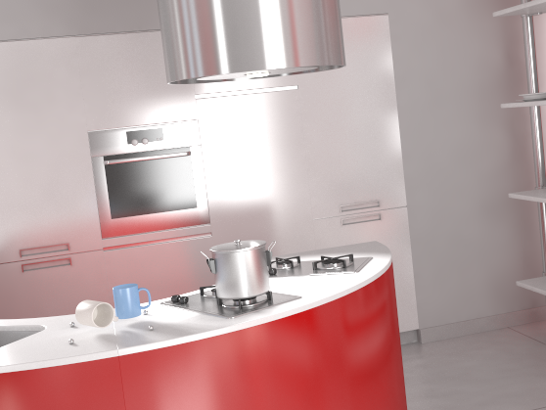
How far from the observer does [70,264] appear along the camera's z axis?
4.88 meters

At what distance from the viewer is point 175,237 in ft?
16.4

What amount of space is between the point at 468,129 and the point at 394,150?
0.50 m

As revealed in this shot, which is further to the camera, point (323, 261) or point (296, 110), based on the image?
point (296, 110)

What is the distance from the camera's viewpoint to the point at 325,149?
513cm

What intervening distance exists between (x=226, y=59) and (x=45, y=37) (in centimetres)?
223

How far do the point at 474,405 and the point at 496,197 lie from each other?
1.65 m

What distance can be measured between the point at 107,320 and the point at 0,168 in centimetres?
224

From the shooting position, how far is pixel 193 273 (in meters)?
5.02

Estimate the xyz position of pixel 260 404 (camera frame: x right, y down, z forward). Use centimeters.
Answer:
(-4, 62, 274)

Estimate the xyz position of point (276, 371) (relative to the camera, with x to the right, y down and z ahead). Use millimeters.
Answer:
(13, 526, 2769)

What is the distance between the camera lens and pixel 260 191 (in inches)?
200

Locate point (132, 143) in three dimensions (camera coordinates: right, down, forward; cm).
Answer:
(-77, -34, 488)

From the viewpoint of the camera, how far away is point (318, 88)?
5.09 m

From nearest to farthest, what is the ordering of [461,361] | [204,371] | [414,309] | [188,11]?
[204,371] → [188,11] → [461,361] → [414,309]

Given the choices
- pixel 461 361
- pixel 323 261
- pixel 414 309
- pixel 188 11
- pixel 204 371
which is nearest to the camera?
pixel 204 371

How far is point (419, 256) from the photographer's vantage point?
531 cm

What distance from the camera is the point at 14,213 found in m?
4.80

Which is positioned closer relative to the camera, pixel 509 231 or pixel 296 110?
pixel 296 110

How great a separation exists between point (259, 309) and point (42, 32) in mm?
2584

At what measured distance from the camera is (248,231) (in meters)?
5.07

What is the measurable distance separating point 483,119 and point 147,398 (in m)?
3.39

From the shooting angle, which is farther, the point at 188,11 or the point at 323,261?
the point at 323,261
